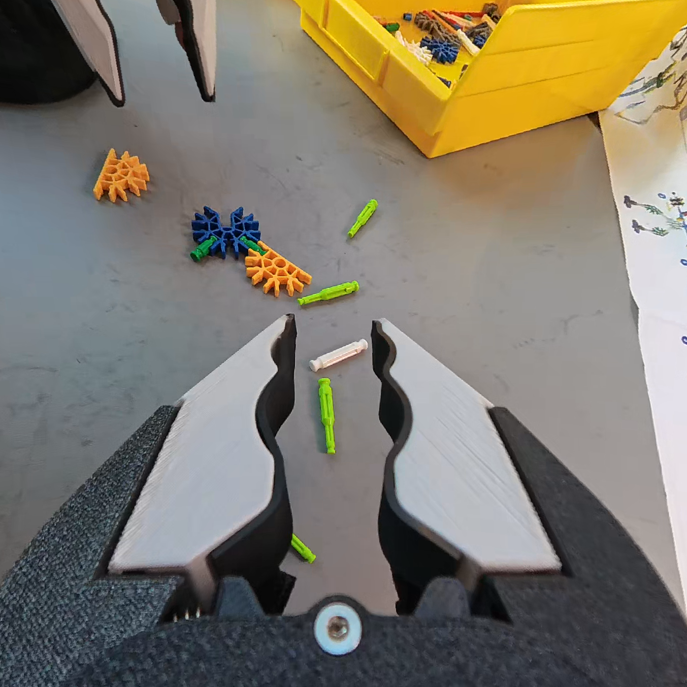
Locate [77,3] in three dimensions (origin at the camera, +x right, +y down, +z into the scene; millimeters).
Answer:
(-115, -147, 186)

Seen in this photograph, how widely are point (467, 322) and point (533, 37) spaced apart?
18.4cm

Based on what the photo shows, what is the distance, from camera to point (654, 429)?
0.238m

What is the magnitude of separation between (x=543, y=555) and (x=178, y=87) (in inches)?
13.94

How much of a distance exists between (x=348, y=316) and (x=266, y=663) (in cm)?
19.2

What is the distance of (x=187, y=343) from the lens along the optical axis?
199mm

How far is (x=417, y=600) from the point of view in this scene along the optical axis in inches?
6.35

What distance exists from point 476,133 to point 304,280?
7.98 inches

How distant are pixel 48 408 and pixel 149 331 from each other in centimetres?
5.3

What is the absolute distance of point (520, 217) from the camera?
1.037 feet

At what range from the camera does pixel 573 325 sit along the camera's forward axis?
26.8cm

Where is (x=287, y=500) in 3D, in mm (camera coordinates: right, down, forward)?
(-11, 32, 80)

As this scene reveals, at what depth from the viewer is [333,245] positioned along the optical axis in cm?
25.6

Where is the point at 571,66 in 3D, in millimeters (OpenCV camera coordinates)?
(175, -210, 328)

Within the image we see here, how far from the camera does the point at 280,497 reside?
72mm

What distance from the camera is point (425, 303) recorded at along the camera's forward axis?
0.249m

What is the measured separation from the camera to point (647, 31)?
34.9 cm
